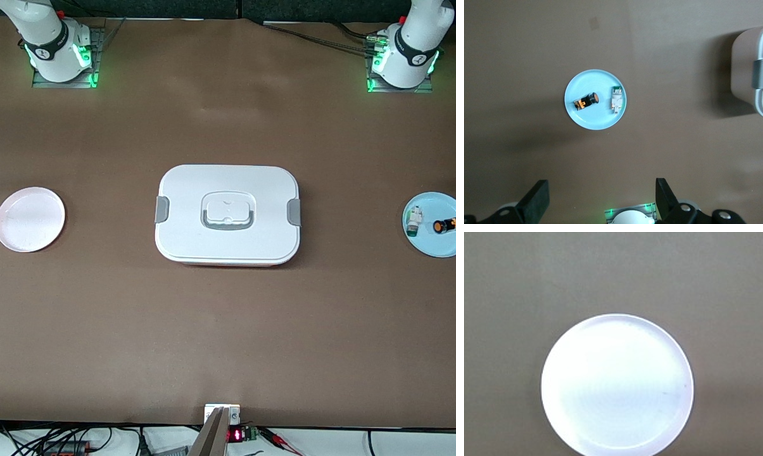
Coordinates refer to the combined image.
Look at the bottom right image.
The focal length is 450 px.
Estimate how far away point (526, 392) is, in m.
0.564
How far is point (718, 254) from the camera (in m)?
0.533
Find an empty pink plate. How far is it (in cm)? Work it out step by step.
Location: (617, 389)
Edge pixels: (540, 388), (693, 388)
Span in the image = 693 - 540 = 153 px
True span ≈ 18.7 cm
Distance from the camera = focal length · true span / span in the image = 450 · 18.7 / 153 = 55.0 cm
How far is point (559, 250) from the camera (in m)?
0.528
